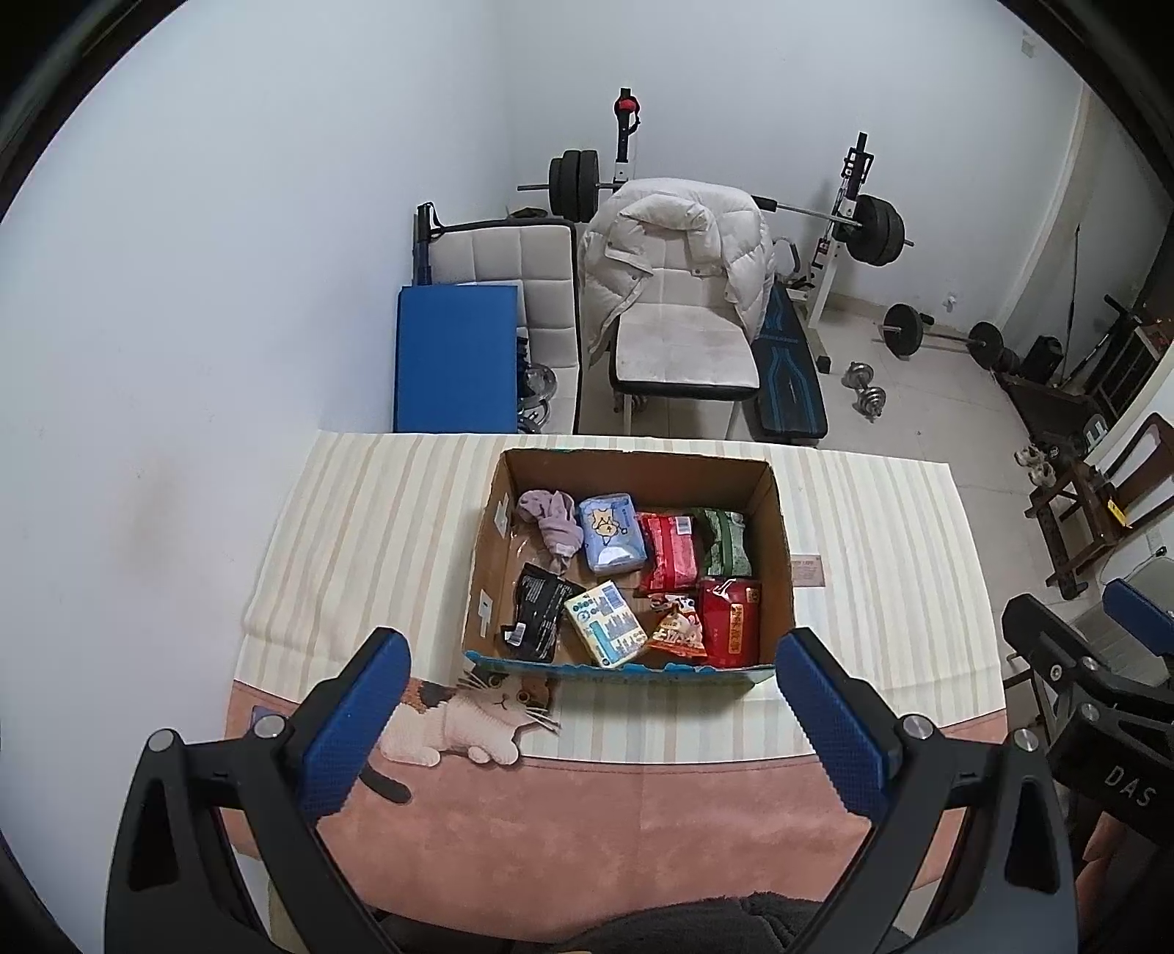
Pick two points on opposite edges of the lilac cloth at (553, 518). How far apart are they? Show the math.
Real span ≈ 9.5 cm
Edge pixels: (536, 490), (575, 553)
Apparent span = √((575 - 536)² + (553 - 490)²) = 74 px
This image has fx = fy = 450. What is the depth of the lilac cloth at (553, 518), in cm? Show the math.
Distance from the camera = focal length · real span / apparent span = 450 · 9.5 / 74 = 57.8 cm
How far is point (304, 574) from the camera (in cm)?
56.5
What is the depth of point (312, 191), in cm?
51.9
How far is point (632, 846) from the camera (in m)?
0.39
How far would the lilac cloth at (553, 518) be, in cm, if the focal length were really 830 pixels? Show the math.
Distance from the camera = focal length · real span / apparent span = 830 · 9.5 / 74 = 106.6 cm
